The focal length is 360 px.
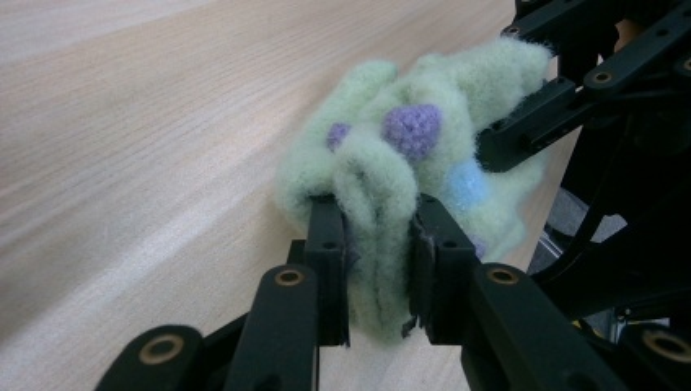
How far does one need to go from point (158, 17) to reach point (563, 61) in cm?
18.4

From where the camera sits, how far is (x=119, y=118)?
118mm

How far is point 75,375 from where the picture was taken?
8.6 cm

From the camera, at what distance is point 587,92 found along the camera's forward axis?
4.59 inches

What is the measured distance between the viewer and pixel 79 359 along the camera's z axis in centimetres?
8.7

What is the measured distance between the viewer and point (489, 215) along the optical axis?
0.327ft

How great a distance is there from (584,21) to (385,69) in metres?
0.086

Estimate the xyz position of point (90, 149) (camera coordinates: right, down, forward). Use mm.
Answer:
(-80, -15, 110)

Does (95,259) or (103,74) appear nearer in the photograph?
(95,259)

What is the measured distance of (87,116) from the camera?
0.114 m

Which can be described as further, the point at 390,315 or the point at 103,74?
the point at 103,74

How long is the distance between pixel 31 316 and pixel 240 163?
7.1 centimetres

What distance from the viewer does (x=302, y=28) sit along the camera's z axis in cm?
17.7

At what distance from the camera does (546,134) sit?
0.107 metres

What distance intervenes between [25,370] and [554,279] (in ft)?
1.427

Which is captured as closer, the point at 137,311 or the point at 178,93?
the point at 137,311

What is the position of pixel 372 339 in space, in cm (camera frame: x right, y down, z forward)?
(0.9, 4.8, 11.7)

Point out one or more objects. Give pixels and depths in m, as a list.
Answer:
- green cloth (408,153): 0.084 m
